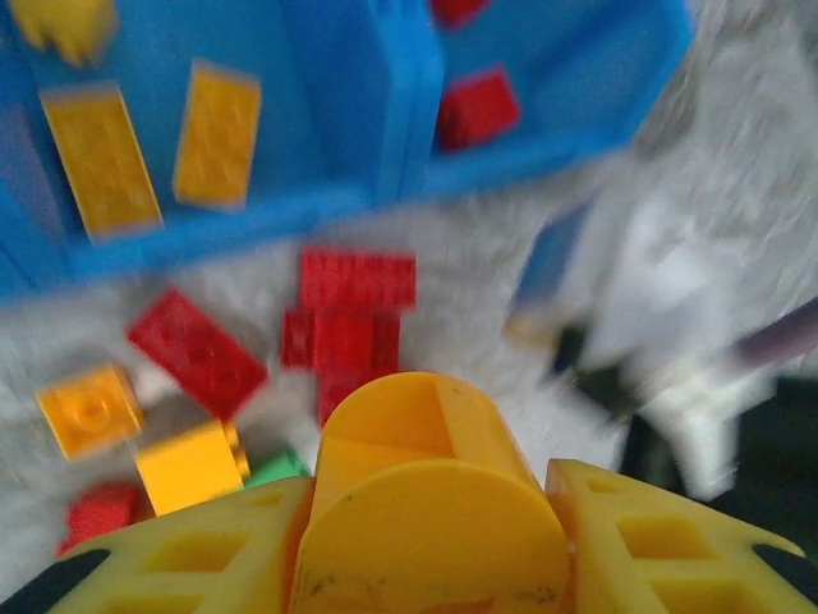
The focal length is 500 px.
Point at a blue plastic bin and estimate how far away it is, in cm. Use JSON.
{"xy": [353, 73], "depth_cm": 21.4}
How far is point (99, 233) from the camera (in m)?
0.224
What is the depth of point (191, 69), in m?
0.260
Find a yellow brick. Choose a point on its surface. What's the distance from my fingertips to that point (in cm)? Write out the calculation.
Where the fingertips would meet: at (422, 496), depth ≈ 9.3 cm
Yellow brick: at (217, 141), depth ≈ 24.3 cm
Forward = object depth - fingertip depth = 24.3 - 9.3 = 15.0 cm
Right of the fingertips ≈ -9.7 cm
Down from the fingertips ≈ -11.6 cm
Total distance = sqrt(forward^2 + right^2 + down^2) = sqrt(15.0^2 + (-9.7)^2 + (-11.6)^2) = 21.3 cm
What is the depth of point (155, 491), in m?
0.222
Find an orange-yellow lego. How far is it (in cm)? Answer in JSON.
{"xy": [90, 120], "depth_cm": 22.4}
